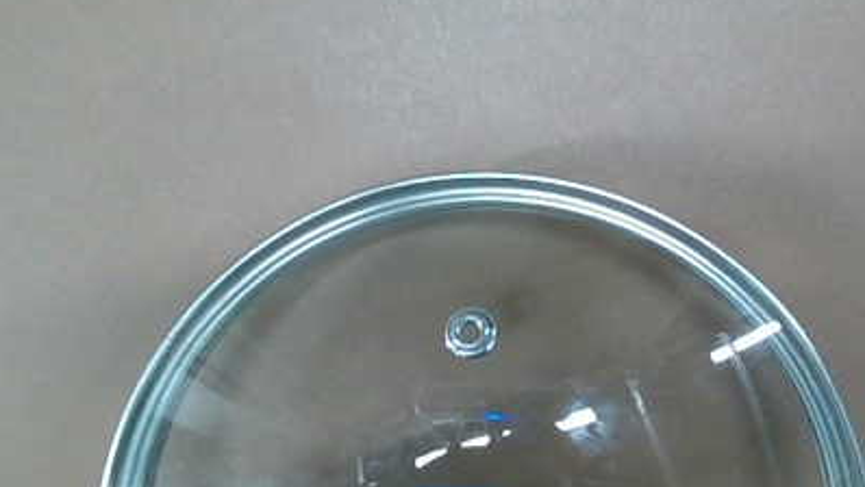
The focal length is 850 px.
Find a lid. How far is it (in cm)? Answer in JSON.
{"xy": [527, 335], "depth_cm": 21.5}
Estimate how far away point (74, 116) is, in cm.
21.2
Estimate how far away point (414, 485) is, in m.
0.220
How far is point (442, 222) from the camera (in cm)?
20.8
